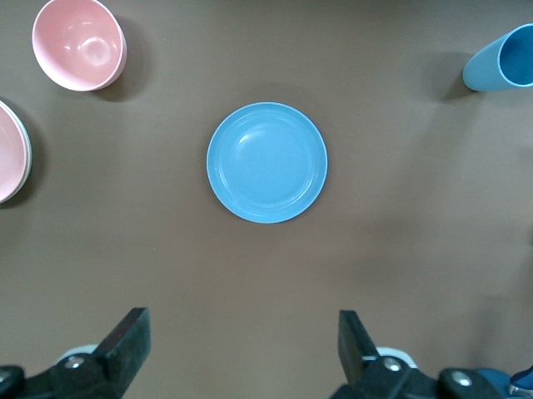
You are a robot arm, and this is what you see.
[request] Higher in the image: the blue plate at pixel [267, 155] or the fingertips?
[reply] the blue plate at pixel [267, 155]
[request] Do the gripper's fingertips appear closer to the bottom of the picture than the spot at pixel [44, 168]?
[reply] yes
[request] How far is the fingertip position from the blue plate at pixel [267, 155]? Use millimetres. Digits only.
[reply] 407
